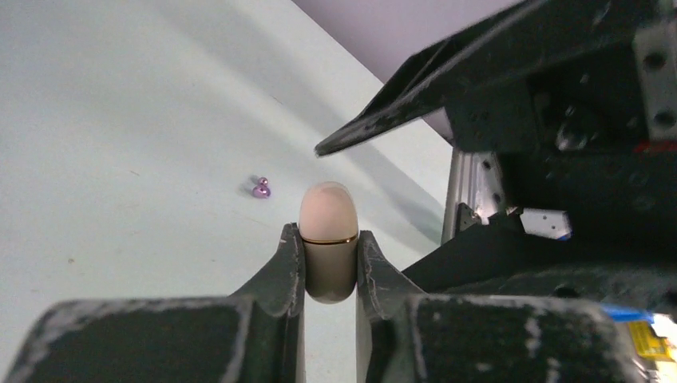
<question>the depth at pixel column 252, row 205 (cm)? Tell me briefly.</question>
<answer>Somewhere near 43.9 centimetres.</answer>
<question>Give me the depth of pixel column 468, row 195. Report lengths in cm. Tell me briefly.</question>
<answer>Looks like 75.5 centimetres.</answer>
<question>Need depth of pixel column 61, row 256 from the camera. Report lengths in cm. Tell me briefly.</question>
<answer>Approximately 30.6 centimetres.</answer>
<question>What's the z-distance of pixel column 644, row 147 from the camera (cm)? Tell me briefly.</question>
<answer>Approximately 12.2 centimetres.</answer>
<question>Tell me: pixel column 28, row 30 or pixel column 514, row 197, which is nearer the camera? Tell me briefly.</question>
<answer>Pixel column 514, row 197 is the nearer one.</answer>
